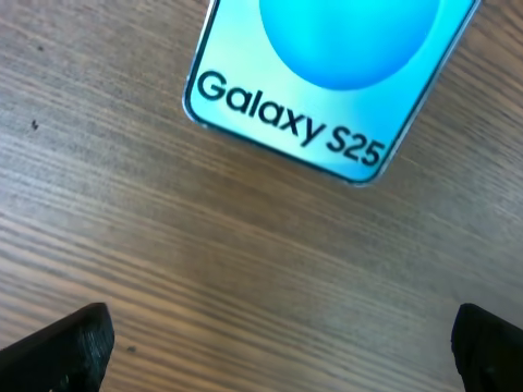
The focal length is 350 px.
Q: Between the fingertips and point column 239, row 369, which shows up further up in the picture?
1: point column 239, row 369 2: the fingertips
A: 2
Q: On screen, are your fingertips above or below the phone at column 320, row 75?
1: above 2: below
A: 2
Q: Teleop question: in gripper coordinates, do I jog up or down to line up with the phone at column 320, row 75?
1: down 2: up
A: 2
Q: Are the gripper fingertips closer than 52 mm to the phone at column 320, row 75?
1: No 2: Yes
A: 1
